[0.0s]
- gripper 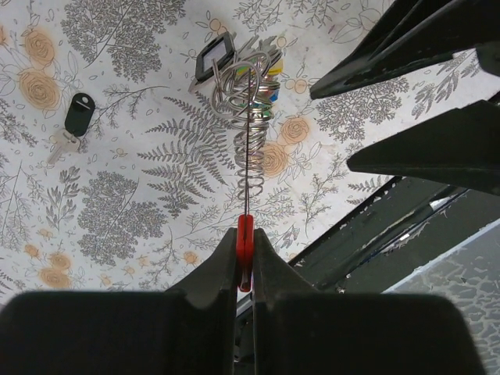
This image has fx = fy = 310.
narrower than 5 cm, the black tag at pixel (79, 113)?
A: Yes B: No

A: Yes

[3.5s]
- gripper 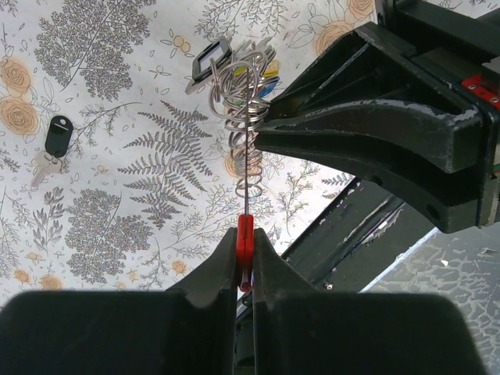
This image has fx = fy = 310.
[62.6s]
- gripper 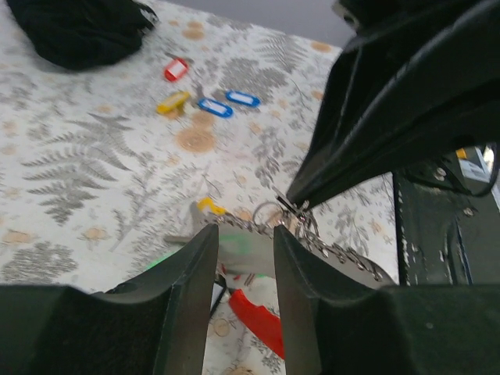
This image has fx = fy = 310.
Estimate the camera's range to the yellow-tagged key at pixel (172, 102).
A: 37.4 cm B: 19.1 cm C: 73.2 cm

A: 37.4 cm

